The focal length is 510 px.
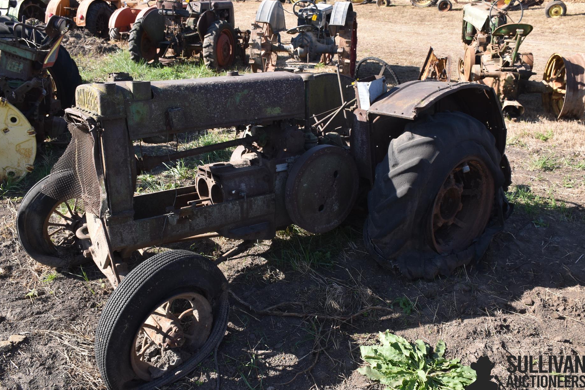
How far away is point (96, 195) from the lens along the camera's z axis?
2991mm

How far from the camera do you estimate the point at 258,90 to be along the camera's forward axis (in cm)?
335

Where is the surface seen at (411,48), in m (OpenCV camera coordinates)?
(3.34, -4.10, 14.36)

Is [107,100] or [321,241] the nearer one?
[107,100]

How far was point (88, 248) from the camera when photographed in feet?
11.2

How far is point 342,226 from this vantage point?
4.15 meters

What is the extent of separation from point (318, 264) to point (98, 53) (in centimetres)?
1081

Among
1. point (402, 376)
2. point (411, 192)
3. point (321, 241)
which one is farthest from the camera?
point (321, 241)

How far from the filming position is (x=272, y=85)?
11.2 feet

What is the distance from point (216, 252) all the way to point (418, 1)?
21.4 metres

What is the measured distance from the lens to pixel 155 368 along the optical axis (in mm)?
2804

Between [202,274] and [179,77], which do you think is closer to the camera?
[202,274]

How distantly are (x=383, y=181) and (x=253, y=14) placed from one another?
1971cm

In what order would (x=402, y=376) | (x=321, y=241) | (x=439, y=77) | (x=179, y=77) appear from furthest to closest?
(x=179, y=77) > (x=439, y=77) > (x=321, y=241) > (x=402, y=376)

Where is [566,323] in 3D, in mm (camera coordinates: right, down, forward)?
(1705, 801, 3191)

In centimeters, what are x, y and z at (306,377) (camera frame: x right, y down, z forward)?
(8, 102, 286)

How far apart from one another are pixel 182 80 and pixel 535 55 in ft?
38.7

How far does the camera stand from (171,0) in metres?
12.3

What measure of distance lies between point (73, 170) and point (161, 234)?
0.80 metres

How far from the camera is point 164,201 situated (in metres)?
3.59

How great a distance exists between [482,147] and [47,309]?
3178 mm

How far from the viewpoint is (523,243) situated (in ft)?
13.1

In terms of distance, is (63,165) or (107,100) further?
(63,165)
